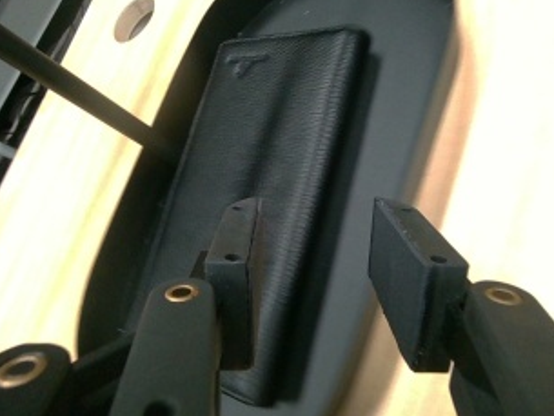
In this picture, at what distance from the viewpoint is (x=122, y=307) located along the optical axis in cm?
22.9

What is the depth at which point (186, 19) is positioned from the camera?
0.318 metres

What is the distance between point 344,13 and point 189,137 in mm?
119

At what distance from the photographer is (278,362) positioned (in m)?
0.172

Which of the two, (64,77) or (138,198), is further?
(138,198)

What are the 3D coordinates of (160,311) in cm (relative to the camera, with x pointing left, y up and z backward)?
(1.9, -1.7, -6.6)

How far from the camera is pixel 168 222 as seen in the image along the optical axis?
0.736 ft

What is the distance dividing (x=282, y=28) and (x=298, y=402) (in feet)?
0.718

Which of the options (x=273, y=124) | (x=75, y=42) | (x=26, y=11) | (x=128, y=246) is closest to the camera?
(x=273, y=124)

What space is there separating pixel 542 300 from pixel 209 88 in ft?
0.661

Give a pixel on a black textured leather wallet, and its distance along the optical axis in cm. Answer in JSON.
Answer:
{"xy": [273, 155], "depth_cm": 20.1}

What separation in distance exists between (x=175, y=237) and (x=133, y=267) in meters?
0.040

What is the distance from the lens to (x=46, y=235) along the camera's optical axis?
0.307m

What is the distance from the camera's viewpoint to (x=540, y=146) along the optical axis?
16.5 cm

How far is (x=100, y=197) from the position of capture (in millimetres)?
292

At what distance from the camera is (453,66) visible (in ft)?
0.626

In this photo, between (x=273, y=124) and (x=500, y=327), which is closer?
(x=500, y=327)

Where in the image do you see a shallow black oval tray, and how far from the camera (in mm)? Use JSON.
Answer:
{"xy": [402, 100], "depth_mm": 198}

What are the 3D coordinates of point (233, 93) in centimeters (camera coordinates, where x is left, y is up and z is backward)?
(2.5, 6.7, -23.0)
